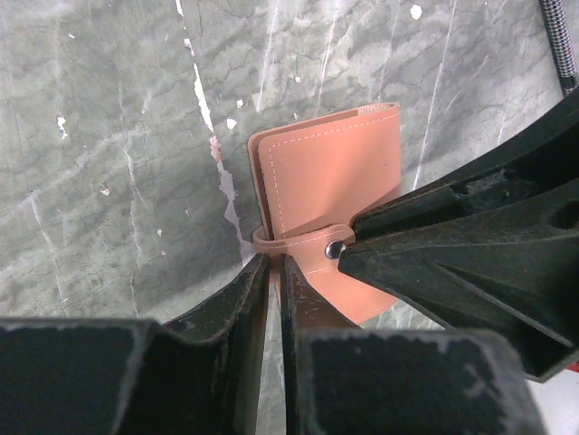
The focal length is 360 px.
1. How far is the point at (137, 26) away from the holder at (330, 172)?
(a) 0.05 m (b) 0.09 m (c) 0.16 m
(b)
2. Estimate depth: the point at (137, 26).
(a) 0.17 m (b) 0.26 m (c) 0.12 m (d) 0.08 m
(c)
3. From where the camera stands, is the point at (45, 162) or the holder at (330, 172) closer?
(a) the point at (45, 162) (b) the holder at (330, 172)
(a)
